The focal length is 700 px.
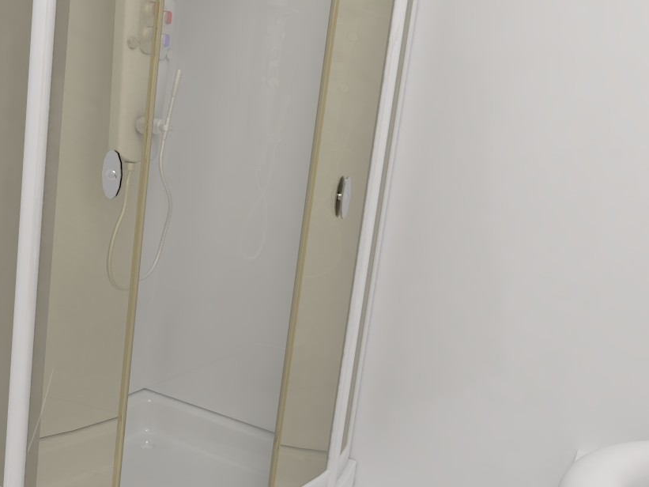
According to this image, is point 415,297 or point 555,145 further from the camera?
point 415,297

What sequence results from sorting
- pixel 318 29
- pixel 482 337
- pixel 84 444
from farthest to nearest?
pixel 318 29, pixel 482 337, pixel 84 444

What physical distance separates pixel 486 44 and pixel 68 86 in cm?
115

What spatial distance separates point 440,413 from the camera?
7.09ft

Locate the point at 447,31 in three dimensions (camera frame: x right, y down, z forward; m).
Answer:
(0.36, -0.62, 2.06)

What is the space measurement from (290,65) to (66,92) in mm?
890

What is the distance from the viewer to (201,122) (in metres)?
2.45

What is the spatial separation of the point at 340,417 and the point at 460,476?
17.5 inches

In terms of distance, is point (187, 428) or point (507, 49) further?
point (187, 428)

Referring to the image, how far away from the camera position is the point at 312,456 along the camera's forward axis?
1.96 m

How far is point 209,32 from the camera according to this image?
94.5 inches

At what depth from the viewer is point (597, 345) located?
1947 mm

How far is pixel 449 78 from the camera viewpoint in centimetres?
207

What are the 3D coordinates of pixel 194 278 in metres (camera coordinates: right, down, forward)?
(-0.47, 0.13, 2.51)

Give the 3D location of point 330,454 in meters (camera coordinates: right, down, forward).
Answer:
(0.02, 0.62, 2.05)

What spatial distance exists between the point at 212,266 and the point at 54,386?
891 millimetres

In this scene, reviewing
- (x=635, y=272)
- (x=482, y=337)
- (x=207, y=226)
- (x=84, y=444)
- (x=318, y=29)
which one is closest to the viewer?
(x=84, y=444)

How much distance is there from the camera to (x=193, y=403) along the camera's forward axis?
256cm

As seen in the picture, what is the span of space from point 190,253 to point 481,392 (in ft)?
3.65

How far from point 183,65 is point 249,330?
95 centimetres

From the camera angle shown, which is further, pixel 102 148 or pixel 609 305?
pixel 609 305

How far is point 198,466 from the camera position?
2379 mm

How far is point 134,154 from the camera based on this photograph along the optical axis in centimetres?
157
